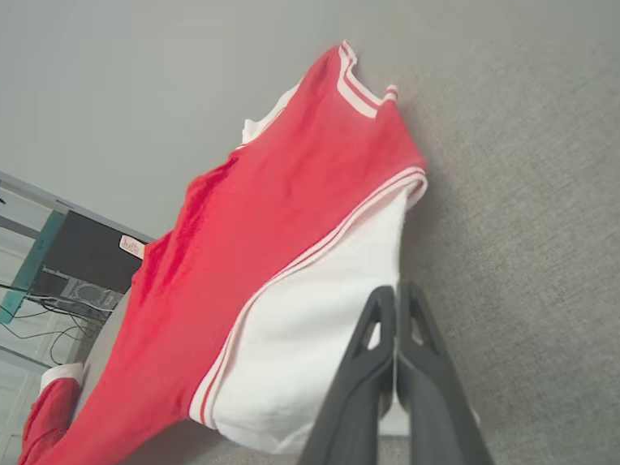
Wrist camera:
What's nearer the camera in this picture, the point at (463, 95) or the point at (108, 141)?
=> The point at (463, 95).
Compute the depth of the point at (457, 195) in camera coordinates. Answer in cm.
=> Roughly 18.0 cm.
How far does the camera sit from the point at (277, 83) (cm)?
=> Roughly 78.8 cm.
Can you tell me whether the point at (425, 12) or the point at (591, 291) is closer to the camera?
=> The point at (591, 291).
Quick one: depth of the point at (550, 280) (cm)?
=> Roughly 13.0 cm.
Let me check the distance from the point at (463, 95) to the point at (425, 12). Answer in cm.
=> Roughly 12.7 cm.
